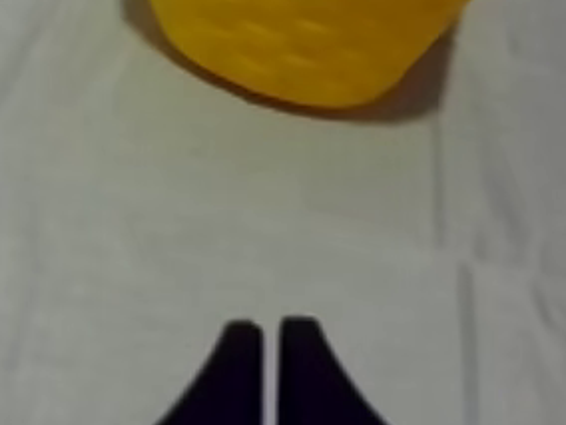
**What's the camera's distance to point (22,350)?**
~0.27m.

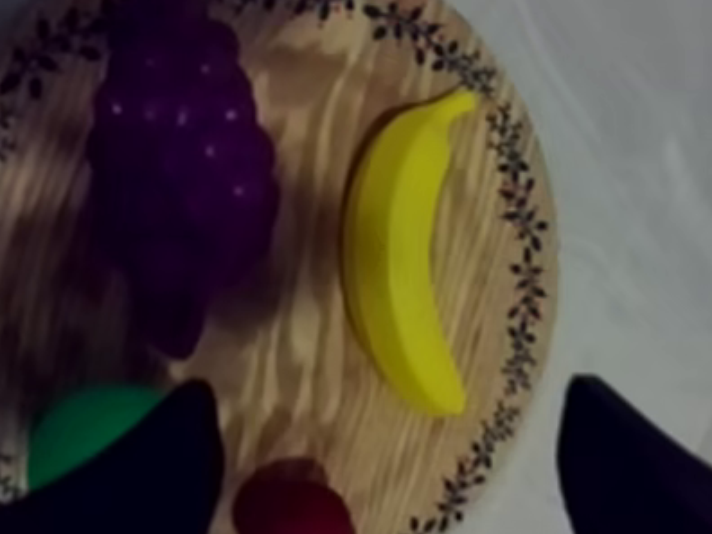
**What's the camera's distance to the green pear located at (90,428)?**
~0.21m.

